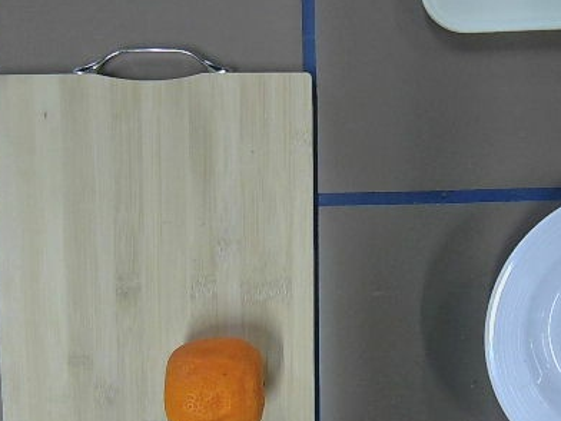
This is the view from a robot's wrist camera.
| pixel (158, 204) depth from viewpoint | 51.4 centimetres |
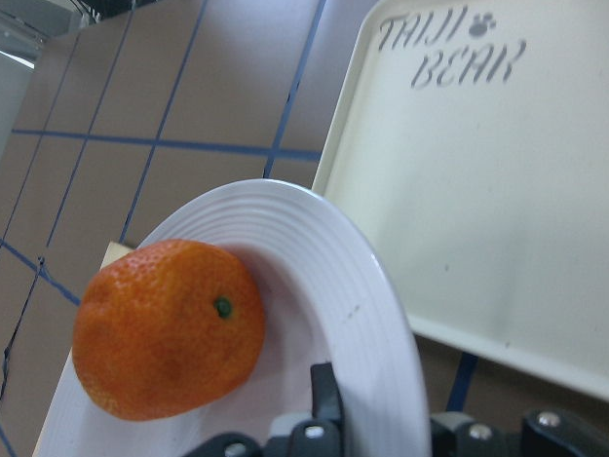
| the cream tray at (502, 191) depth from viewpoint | 29.3 centimetres |
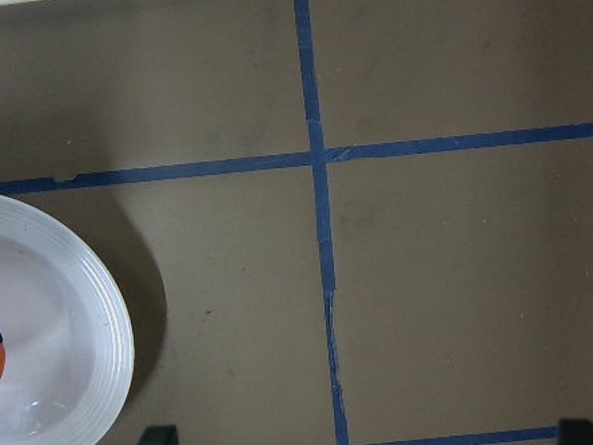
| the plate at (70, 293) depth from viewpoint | 45.8 centimetres |
